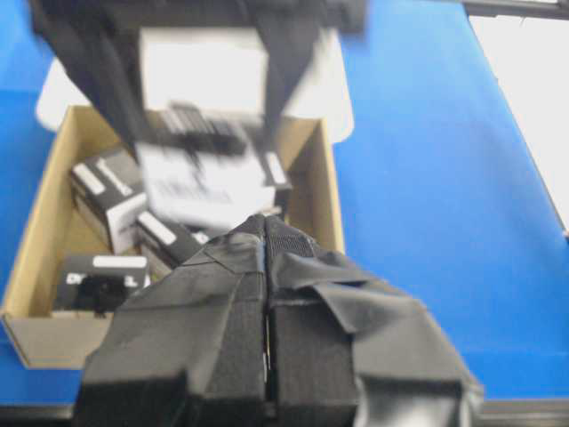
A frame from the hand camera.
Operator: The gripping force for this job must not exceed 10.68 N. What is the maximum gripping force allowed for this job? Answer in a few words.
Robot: 10.68 N
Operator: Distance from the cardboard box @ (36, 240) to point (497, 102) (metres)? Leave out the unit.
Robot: 0.520
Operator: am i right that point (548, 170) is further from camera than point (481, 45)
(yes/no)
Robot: No
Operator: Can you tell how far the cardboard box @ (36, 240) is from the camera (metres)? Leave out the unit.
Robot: 0.390
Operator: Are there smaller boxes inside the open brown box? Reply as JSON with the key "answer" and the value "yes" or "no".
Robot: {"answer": "yes"}
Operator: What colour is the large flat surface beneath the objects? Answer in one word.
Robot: Blue
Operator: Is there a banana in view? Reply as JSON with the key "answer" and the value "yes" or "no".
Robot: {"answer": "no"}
